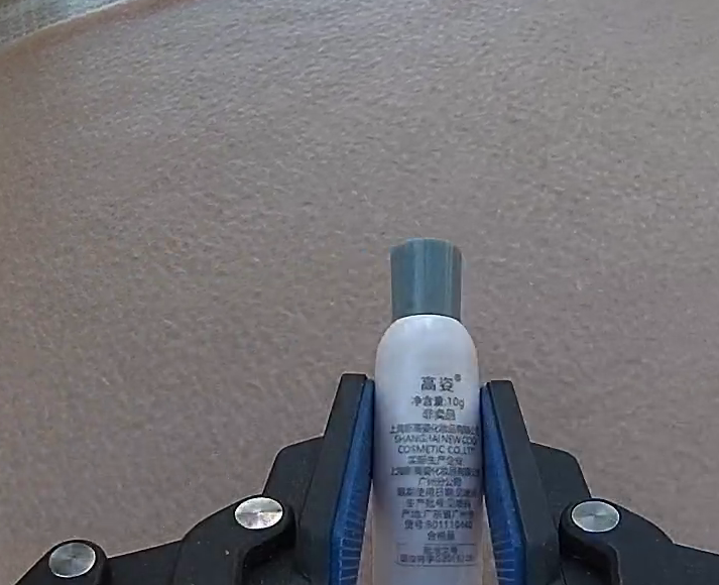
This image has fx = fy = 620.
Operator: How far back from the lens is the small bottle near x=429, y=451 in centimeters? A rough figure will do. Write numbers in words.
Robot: Eleven centimetres.
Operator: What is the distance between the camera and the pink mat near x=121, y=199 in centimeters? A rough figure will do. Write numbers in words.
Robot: Nineteen centimetres.
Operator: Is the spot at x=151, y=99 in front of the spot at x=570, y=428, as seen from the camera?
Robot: No.
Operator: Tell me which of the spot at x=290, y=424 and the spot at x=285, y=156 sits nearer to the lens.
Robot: The spot at x=290, y=424.
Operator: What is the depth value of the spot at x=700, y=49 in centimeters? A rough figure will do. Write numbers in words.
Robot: Twenty-three centimetres.
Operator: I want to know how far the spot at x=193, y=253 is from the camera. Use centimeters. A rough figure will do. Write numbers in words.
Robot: Eighteen centimetres.
